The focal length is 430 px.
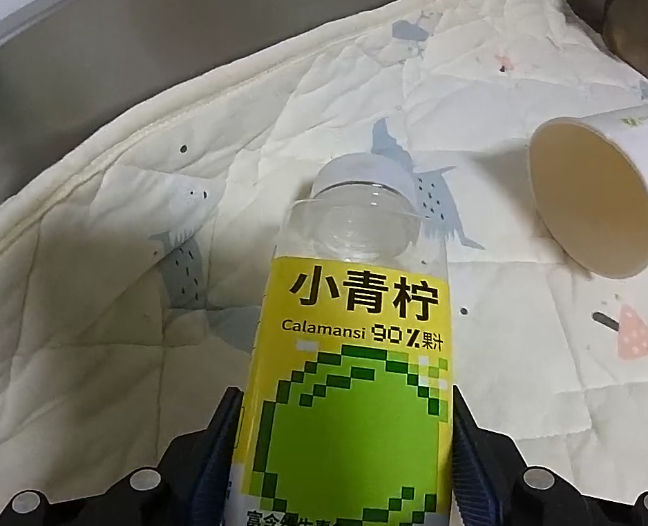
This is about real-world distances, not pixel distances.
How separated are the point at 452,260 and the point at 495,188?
54 mm

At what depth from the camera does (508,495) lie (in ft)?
0.228

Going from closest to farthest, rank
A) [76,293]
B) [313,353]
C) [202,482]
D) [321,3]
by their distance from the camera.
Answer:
[202,482] → [313,353] → [76,293] → [321,3]

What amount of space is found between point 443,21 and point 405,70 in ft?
0.190

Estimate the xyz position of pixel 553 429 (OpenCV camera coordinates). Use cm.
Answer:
(8.2, 5.9, 12.8)

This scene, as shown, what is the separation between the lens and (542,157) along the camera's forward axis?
0.536 feet

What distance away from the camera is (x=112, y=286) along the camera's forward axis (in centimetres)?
13.4

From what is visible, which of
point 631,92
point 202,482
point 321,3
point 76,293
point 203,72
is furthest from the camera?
point 631,92

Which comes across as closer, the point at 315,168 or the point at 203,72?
the point at 203,72

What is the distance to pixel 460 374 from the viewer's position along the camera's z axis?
0.462ft

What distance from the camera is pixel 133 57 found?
116 mm

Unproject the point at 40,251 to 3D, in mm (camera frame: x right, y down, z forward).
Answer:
(-81, -4, 102)

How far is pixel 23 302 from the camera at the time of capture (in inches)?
4.04

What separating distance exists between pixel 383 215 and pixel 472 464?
7.6 cm

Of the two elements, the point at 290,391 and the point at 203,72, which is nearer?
the point at 290,391

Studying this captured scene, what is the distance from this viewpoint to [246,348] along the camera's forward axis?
14.6 cm

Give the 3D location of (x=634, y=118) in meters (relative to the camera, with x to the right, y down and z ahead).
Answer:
(0.125, -0.062, 0.133)

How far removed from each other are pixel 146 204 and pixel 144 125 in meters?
0.026

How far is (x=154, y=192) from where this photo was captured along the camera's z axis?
0.445ft

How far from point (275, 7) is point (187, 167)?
75 millimetres

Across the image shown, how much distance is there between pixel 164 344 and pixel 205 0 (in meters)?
0.124

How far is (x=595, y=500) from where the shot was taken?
66mm
